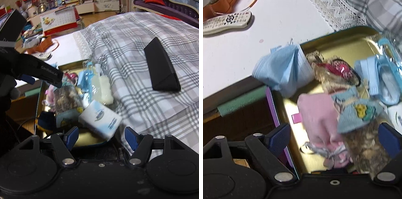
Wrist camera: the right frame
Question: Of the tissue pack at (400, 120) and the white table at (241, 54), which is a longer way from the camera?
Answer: white table

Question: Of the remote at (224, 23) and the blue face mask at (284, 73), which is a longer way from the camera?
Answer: remote

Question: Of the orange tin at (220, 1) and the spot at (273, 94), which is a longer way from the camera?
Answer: orange tin at (220, 1)

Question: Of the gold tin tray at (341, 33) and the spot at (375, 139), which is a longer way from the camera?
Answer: gold tin tray at (341, 33)

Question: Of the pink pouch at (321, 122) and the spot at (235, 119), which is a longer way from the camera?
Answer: spot at (235, 119)

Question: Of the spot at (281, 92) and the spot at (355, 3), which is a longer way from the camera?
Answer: spot at (355, 3)

